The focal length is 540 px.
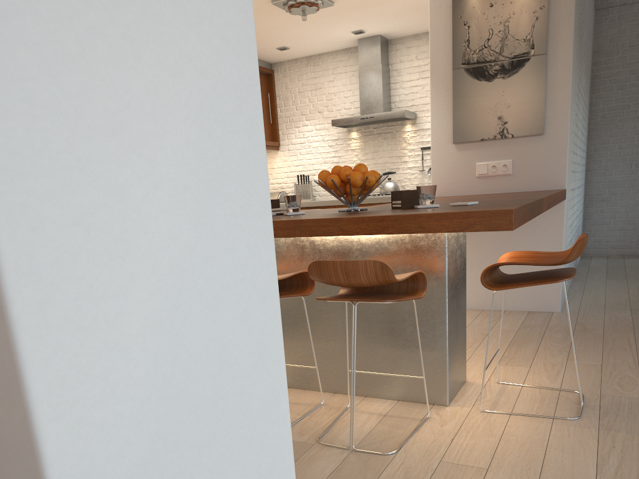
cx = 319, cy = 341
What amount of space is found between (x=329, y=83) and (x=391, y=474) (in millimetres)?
6651

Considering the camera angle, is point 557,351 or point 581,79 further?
point 581,79

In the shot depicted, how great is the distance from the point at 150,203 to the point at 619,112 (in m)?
7.38

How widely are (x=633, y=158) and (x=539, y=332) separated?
13.7 feet

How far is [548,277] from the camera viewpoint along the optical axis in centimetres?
230

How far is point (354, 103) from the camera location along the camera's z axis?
23.8 feet

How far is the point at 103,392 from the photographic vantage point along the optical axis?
57 cm

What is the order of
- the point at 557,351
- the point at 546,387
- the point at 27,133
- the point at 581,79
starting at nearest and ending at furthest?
the point at 27,133 → the point at 546,387 → the point at 557,351 → the point at 581,79

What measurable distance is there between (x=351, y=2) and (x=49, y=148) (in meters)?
5.85

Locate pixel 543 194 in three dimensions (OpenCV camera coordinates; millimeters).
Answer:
(1258, -819, 3051)

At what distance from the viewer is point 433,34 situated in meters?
4.09

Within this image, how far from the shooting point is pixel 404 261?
2.48m

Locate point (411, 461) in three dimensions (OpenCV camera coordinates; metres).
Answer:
(0.35, 0.46, 2.09)

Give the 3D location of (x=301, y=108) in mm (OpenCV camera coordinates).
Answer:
(-249, -3249, 7613)

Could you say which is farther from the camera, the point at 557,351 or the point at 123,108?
the point at 557,351

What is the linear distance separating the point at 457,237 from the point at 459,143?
2036 mm

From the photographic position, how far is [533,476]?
1921mm

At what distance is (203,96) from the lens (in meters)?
0.68

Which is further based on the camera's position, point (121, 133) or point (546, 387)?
point (546, 387)

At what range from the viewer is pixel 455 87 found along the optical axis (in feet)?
13.4

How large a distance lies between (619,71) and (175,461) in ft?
24.6

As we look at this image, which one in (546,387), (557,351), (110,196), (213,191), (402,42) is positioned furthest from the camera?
(402,42)

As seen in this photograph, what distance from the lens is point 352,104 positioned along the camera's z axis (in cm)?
727
